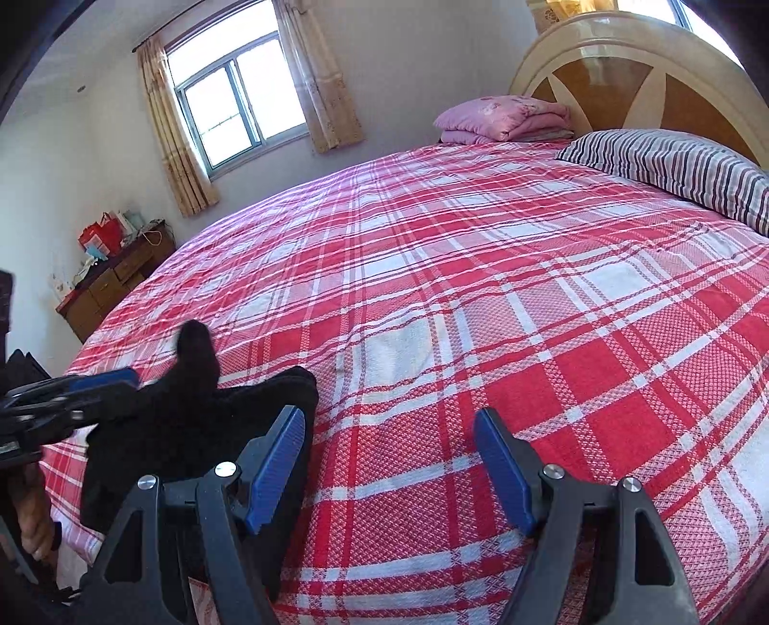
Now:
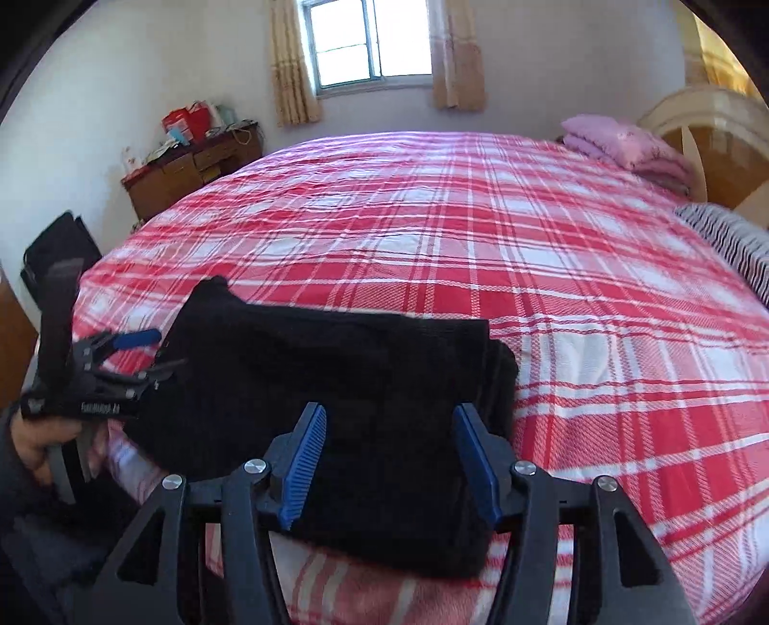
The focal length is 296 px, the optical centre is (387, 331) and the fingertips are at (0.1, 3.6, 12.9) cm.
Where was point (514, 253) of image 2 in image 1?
[356, 273]
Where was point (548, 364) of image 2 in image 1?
[358, 374]
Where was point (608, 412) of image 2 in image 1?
[427, 404]
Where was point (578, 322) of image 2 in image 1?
[397, 318]
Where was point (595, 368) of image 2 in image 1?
[414, 358]
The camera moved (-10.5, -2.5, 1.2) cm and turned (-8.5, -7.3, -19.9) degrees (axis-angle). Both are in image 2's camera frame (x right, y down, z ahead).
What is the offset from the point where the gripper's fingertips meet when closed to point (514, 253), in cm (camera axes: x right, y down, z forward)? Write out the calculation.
Match in image 1: (356, 273)
Lens distortion: too large to triangulate
Depth by eye ≈ 30.1 cm
Right of the camera ≈ 14.2 cm
Down from the camera ≈ -8.7 cm
Offset = (right, down, depth) − fingertips = (14.2, -8.7, 30.1) − (0.1, 3.6, 12.9) = (14.1, -12.3, 17.2) cm
Between the fingers? no
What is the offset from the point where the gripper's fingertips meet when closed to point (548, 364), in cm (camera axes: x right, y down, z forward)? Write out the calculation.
Match in image 1: (358, 374)
Lens distortion: too large to triangulate
Depth by eye ≈ 17.5 cm
Right of the camera ≈ 10.7 cm
Down from the camera ≈ 2.2 cm
Offset = (right, down, depth) − fingertips = (10.7, 2.2, 17.5) − (0.1, 3.6, 12.9) = (10.6, -1.4, 4.6) cm
Between the fingers? no
